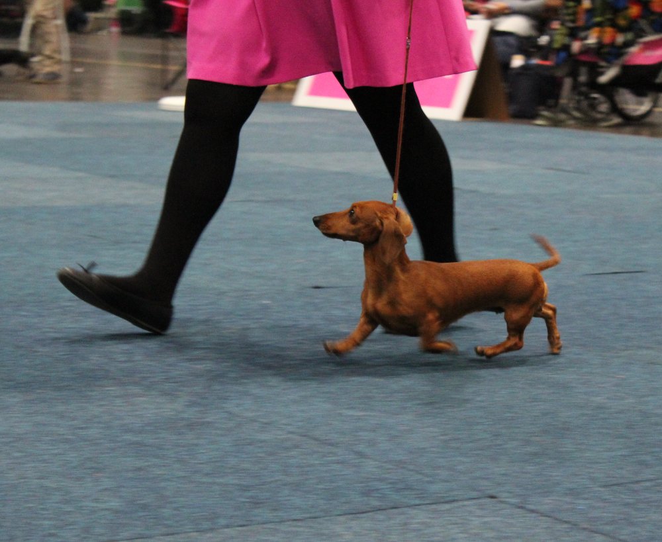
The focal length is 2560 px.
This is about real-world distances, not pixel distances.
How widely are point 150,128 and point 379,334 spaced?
11.1 metres

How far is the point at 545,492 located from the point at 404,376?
4.82 ft

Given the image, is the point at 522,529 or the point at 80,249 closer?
the point at 522,529

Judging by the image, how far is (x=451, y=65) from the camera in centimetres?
627

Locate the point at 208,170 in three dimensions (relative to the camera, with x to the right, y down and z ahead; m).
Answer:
(-0.29, -0.24, 6.00)

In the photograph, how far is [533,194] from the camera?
470 inches

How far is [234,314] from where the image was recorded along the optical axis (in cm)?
679

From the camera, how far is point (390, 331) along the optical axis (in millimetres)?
5711

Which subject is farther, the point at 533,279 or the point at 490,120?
the point at 490,120

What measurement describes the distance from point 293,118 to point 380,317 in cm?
1443

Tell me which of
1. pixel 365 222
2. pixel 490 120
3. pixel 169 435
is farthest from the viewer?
pixel 490 120

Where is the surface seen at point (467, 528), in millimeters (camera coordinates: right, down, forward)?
(201, 379, 3766)

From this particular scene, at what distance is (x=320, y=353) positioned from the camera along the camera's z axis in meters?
5.96

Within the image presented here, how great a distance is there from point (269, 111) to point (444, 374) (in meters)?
15.6

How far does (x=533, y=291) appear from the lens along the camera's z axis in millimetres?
5844

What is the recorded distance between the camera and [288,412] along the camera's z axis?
494cm

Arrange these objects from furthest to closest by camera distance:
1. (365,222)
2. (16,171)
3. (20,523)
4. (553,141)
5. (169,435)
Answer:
(553,141), (16,171), (365,222), (169,435), (20,523)

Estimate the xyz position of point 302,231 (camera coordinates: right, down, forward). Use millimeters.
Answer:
(-104, -147, 9492)

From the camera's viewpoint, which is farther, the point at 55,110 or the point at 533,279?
the point at 55,110

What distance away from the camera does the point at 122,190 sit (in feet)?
37.7

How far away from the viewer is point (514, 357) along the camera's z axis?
604 centimetres

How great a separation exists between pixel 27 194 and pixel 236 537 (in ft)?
24.5

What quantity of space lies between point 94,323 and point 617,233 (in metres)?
3.71
